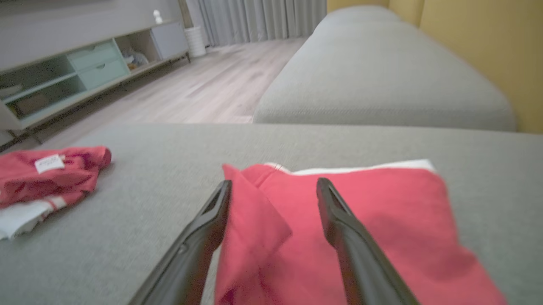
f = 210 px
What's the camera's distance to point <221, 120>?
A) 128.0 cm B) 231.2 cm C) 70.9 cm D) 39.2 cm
A)
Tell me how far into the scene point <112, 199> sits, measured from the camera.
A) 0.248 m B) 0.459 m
A)
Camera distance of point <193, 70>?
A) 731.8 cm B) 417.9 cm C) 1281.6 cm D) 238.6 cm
D)
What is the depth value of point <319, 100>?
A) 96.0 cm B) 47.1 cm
B)
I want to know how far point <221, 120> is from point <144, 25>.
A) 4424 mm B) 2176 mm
B)
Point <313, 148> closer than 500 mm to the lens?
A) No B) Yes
B)
